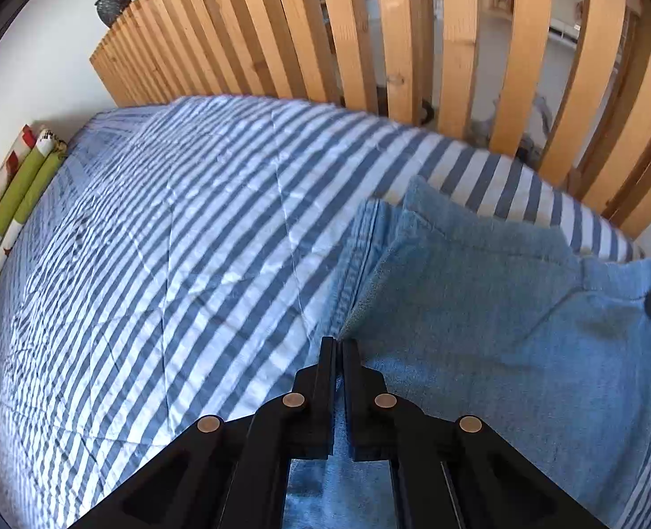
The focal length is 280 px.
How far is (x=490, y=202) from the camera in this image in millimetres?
144

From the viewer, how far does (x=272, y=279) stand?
0.492 ft

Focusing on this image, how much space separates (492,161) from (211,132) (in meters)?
0.265

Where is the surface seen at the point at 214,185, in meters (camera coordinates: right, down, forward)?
(-0.089, -0.063, 0.201)

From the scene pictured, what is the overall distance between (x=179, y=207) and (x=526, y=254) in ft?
0.808

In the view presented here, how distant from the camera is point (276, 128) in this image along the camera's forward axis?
22.2 centimetres

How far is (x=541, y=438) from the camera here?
7.9 centimetres

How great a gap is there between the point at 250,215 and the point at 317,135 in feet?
0.287

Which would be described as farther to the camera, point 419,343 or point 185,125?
point 185,125

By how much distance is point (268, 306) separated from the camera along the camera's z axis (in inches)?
5.63

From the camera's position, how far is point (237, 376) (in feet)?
0.422

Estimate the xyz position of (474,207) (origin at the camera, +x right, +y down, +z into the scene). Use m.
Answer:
(0.088, -0.034, 0.144)

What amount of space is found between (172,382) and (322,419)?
113 mm

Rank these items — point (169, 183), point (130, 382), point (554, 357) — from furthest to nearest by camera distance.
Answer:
1. point (169, 183)
2. point (130, 382)
3. point (554, 357)

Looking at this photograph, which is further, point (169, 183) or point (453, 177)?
point (169, 183)

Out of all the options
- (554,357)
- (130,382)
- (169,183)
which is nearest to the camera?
(554,357)

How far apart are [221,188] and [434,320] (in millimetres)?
175

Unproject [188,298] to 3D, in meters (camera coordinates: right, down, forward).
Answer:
(-0.086, 0.021, 0.155)

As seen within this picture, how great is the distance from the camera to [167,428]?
0.387 ft

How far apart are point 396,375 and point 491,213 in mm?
108

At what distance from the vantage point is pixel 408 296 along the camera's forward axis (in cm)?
12.6

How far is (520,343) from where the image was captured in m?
0.104
